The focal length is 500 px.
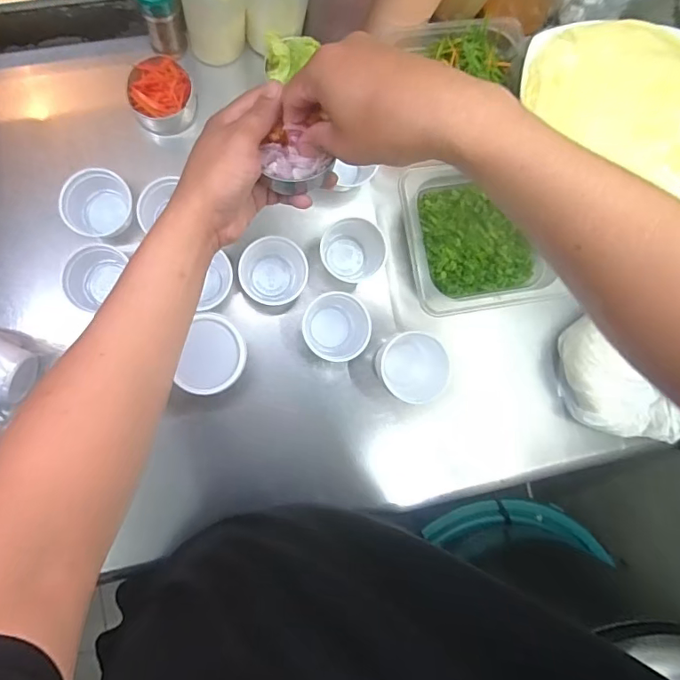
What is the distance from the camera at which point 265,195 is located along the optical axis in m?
0.382

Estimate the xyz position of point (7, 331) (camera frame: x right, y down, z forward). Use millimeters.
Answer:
(-351, -12, 488)

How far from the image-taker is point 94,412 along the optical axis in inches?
11.26

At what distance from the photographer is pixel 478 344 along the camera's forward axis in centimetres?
96.7

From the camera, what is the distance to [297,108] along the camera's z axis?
1.037 ft

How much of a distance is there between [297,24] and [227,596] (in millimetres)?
537

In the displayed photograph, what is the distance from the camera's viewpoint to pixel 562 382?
0.603 m

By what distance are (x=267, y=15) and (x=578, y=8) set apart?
0.363m

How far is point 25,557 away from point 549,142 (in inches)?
13.51

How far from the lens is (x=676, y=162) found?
517 mm

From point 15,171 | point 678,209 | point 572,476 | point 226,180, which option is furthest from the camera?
point 572,476

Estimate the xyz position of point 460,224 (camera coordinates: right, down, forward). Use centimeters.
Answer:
(13.0, -13.3, 55.4)

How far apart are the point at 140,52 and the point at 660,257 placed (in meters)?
0.560

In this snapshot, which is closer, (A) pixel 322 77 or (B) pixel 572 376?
(A) pixel 322 77

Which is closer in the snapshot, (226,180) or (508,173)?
(508,173)

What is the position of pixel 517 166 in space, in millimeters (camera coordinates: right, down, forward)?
(90, -92, 258)

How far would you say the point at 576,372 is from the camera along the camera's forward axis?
1.897 ft

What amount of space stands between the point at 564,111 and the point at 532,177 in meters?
0.289

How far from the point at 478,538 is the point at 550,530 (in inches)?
4.46

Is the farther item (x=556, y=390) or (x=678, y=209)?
(x=556, y=390)

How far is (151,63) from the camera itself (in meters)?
0.484

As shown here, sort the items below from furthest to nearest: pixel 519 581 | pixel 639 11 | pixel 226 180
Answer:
pixel 519 581
pixel 639 11
pixel 226 180

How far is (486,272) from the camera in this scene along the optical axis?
1.854 feet
